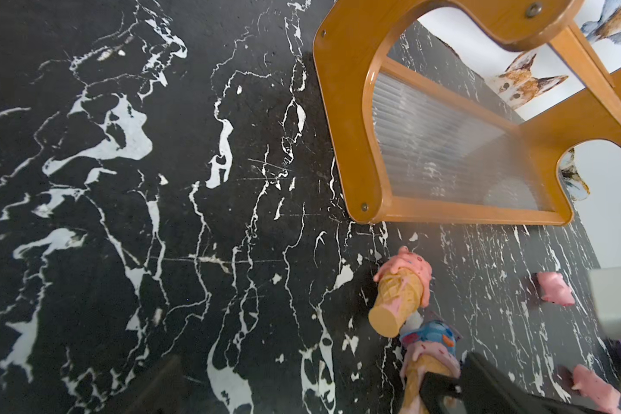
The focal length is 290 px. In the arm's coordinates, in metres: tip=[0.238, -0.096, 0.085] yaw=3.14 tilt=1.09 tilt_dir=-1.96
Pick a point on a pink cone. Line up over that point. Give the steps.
Pink cone: at (399, 293)
Where the gripper would land: (237, 370)
Offset right in the picture: about 0.095 m
Offset up in the picture: about 0.042 m
Picture right, in the arm's axes = (cos(yaw), sin(yaw)) = (cos(3.14), sin(3.14)) = (-1.000, 0.002)
Picture up, in the arm's axes = (-sin(yaw), cos(yaw)) = (-0.002, -1.000)
Move = offset right * picture right + offset up * picture up = 0.095 * (-1.000, 0.002) + 0.042 * (-0.002, -1.000) = (-0.095, -0.042) m
Target = tip + move = (0.238, -0.096) + (-0.095, -0.042) = (0.143, -0.138) m
Distance to move = sqrt((-0.095)^2 + (-0.042)^2) = 0.104 m
Lined up already (within 0.02 m)? 0.104 >= 0.02, so no
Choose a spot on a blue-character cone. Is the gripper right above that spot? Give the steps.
Blue-character cone: at (428, 357)
Where the gripper would land: (237, 370)
Offset right in the picture: about 0.122 m
Offset up in the picture: about 0.006 m
Picture right, in the arm's axes = (cos(yaw), sin(yaw)) = (cos(3.14), sin(3.14)) = (-1.000, 0.002)
Picture up, in the arm's axes = (-sin(yaw), cos(yaw)) = (-0.002, -1.000)
Move = offset right * picture right + offset up * picture up = 0.122 * (-1.000, 0.002) + 0.006 * (-0.002, -1.000) = (-0.122, -0.006) m
Target = tip + move = (0.238, -0.096) + (-0.122, -0.006) = (0.116, -0.102) m
Distance to move = sqrt((-0.122)^2 + (-0.006)^2) = 0.122 m
Lined up (within 0.02 m)? 0.122 >= 0.02, so no
